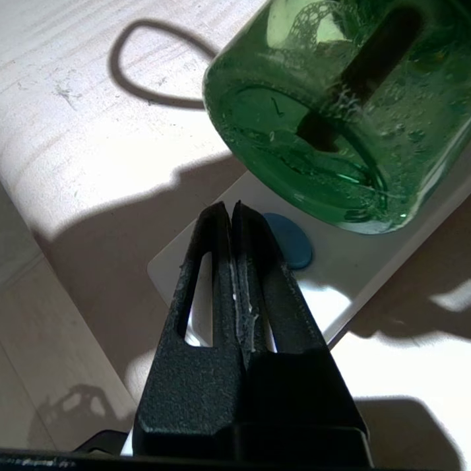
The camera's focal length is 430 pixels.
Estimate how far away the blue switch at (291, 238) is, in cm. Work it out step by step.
Real size ≈ 1.8 cm
Edge pixels: (279, 214), (306, 268)
Size in the image = √((306 − 279)² + (268 − 214)²) = 60 px
Depth = focal length × real size / size in the image = 430 × 1.8 / 60 = 12.9 cm
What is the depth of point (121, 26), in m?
0.223
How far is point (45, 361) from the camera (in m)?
0.853
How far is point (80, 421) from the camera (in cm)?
82.4
